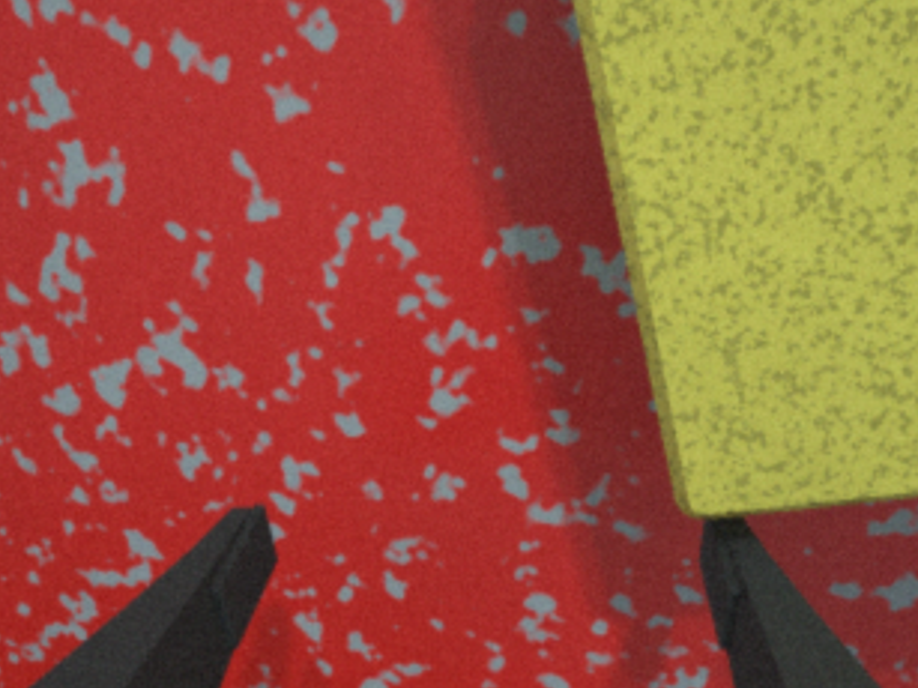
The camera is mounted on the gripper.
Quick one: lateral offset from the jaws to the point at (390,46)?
left by 0.5 in
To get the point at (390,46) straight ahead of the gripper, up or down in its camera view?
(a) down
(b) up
b
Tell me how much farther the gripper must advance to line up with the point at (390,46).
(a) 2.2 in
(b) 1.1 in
b
